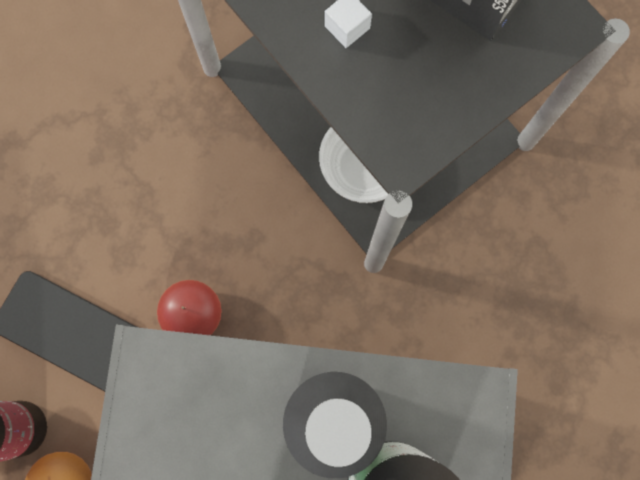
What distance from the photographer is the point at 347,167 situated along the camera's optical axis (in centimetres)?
89.9

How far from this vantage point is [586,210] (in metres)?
0.90

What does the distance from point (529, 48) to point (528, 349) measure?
37.0 centimetres

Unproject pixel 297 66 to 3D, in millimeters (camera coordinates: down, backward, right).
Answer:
(-139, -628, -18)

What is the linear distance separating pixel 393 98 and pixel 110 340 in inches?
17.25

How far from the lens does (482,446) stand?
0.58m

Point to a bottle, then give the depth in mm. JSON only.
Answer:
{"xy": [334, 425], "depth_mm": 358}

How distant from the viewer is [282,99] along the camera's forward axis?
3.015 ft

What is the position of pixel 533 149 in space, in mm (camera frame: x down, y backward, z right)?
(-106, -913, 249)

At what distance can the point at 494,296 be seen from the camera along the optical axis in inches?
34.66

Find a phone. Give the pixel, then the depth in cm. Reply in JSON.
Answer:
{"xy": [60, 327], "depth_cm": 86.6}

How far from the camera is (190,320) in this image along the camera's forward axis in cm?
81.4

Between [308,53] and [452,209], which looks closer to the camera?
[308,53]

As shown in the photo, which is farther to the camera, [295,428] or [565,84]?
[565,84]

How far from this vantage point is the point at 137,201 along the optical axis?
0.90 meters

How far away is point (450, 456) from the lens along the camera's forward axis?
57.9cm

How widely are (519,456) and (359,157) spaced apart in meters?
0.42

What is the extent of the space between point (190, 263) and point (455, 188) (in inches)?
12.39

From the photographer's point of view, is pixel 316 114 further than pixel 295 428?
Yes
